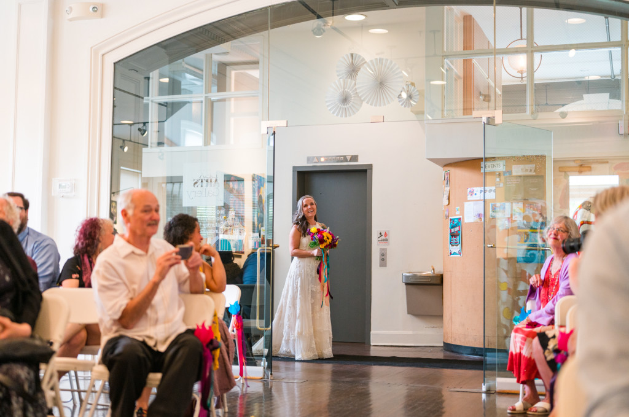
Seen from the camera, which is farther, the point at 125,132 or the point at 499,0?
the point at 125,132

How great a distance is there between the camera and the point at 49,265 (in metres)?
4.90

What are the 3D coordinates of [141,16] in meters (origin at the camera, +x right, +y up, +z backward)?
(-1.90, 2.11, -7.13)

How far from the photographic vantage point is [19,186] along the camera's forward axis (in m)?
7.10

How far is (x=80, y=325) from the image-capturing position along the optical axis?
4.35 meters

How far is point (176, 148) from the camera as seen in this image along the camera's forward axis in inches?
265

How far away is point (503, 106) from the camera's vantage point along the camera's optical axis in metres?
5.78

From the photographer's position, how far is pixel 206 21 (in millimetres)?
6906

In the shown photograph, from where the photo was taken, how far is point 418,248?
870cm

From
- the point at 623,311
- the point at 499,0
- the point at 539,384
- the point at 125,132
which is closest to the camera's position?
the point at 623,311

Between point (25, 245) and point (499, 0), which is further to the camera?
point (499, 0)

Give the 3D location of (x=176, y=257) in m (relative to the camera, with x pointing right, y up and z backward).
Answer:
(-0.67, -0.23, -3.13)

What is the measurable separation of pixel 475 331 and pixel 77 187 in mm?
4881

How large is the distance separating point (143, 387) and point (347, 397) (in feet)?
7.48

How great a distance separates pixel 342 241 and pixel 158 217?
5.79m

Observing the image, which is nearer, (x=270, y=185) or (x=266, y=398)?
(x=266, y=398)

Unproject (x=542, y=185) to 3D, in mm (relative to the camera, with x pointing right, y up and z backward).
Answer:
(1930, 198, -5504)

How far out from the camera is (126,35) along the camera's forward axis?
718 centimetres

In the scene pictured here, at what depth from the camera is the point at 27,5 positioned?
23.5 feet

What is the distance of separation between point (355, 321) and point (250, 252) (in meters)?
3.17

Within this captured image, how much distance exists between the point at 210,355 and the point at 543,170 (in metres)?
3.49

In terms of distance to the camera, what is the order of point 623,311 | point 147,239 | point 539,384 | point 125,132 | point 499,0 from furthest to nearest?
point 125,132 → point 499,0 → point 539,384 → point 147,239 → point 623,311

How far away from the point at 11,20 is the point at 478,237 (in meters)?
5.87
